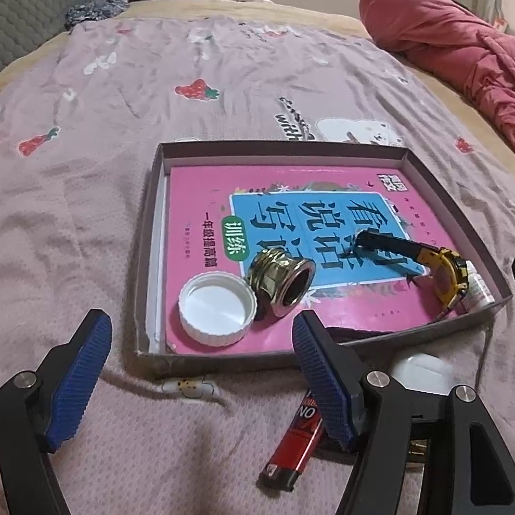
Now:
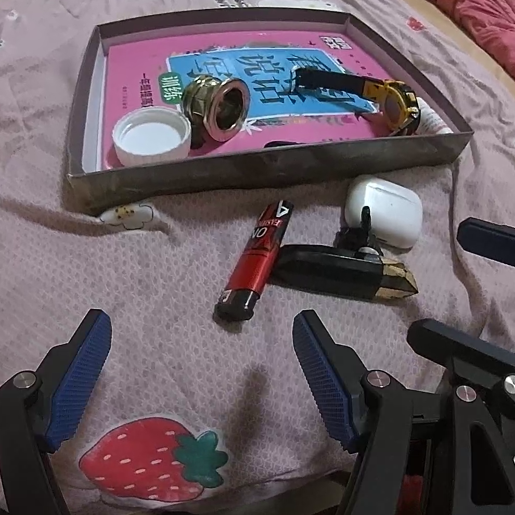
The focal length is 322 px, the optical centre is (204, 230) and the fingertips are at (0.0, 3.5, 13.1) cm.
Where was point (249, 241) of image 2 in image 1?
[296, 417]
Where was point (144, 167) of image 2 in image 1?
[212, 355]
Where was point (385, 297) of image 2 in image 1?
[405, 466]
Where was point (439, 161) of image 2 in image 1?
[477, 324]
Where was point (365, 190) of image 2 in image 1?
[406, 367]
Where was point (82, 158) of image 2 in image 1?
[146, 326]
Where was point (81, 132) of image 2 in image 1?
[144, 292]
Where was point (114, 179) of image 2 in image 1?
[181, 361]
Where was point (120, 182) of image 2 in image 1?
[185, 362]
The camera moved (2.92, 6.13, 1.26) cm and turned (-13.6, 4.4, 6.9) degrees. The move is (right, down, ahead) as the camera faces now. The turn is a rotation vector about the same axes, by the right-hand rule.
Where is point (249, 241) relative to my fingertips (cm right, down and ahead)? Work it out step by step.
Match in image 1: (296, 417)
Lens distortion: too large to triangulate
Depth by eye ~ 18.5 cm
Right of the camera = (x - centre x) * depth / focal length = (249 - 204) * 18.5 / 322 = 2.6 cm
Down from the camera = (y - centre y) * depth / focal length = (241 - 230) * 18.5 / 322 = 0.6 cm
From the fingertips = (right, down, depth) - fingertips = (2.6, 0.6, 18.5) - (0.0, 3.5, 13.1) = (2.6, -2.9, 5.4) cm
Between the fingers? no
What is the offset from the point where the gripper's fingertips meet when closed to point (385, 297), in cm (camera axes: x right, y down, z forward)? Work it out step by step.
Match in image 1: (405, 466)
Lens distortion: too large to triangulate
Depth by eye ~ 16.1 cm
Right of the camera ~ 10.4 cm
Down from the camera ~ 3.9 cm
From the fingertips = (right, down, depth) - fingertips = (10.4, 3.9, 16.1) - (0.0, 3.5, 13.1) = (10.4, 0.4, 3.0) cm
Between the fingers? no
